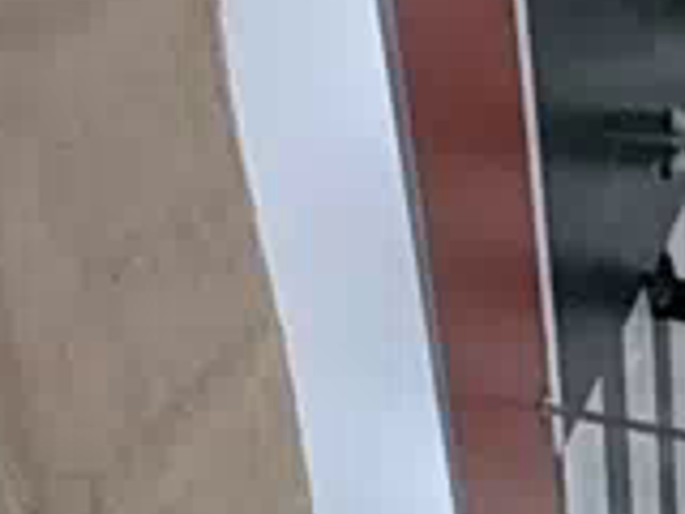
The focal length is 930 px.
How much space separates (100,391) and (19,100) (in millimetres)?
128

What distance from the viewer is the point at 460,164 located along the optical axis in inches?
108.44

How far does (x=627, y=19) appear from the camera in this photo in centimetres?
431.4

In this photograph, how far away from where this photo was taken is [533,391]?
3530mm

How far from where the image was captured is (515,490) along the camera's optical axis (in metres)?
3.455

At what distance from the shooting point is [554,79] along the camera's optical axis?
3455 millimetres

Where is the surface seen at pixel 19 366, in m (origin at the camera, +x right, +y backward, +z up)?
(-0.123, -0.346, -0.041)

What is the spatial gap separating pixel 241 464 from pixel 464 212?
2374 millimetres

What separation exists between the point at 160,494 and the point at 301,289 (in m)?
0.159

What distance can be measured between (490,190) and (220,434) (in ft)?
8.485

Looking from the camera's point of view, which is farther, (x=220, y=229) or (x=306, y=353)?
(x=306, y=353)

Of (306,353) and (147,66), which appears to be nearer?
(147,66)

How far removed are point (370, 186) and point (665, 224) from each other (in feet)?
16.390

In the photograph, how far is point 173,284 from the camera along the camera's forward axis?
0.420 m

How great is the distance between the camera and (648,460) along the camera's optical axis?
205.30 inches

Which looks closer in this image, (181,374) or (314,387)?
(181,374)

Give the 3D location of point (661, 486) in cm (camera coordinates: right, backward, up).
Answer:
(177.7, -553.4, -127.6)

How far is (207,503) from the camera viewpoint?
0.459 metres

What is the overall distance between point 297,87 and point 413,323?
0.719ft

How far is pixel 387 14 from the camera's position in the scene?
2.283m

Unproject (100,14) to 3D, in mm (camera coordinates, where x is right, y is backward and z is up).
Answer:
(-98, -360, 98)
